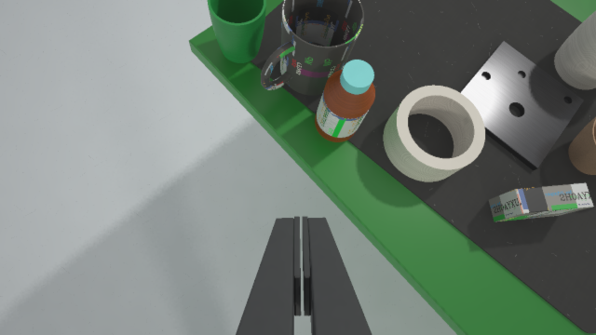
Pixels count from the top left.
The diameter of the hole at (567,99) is 1.1 centimetres.
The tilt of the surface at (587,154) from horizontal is 76 deg.
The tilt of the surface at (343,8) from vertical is 2 deg.
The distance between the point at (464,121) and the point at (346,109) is 15.6 centimetres.
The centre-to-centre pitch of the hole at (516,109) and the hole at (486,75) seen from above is 5.7 centimetres.
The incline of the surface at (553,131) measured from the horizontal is 0 deg.
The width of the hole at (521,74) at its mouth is 1.1 centimetres.
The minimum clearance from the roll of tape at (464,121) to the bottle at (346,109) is 3.3 centimetres.
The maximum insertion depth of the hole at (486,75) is 0.6 centimetres.
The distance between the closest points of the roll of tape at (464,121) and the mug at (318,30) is 7.7 centimetres.
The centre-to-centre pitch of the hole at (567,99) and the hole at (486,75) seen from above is 11.0 centimetres.
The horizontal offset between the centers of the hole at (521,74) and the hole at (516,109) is 5.4 centimetres.
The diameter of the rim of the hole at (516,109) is 2.1 centimetres.
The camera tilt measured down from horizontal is 71 deg.
